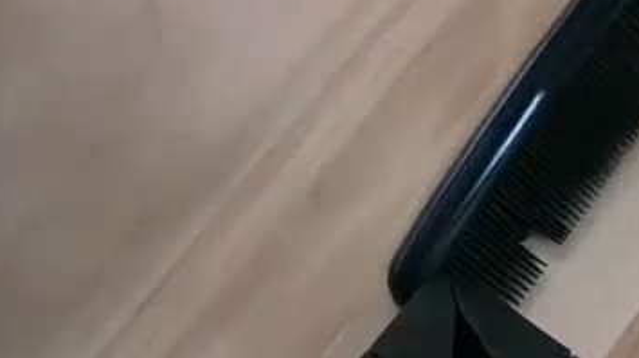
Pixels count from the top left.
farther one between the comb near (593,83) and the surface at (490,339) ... The comb near (593,83)
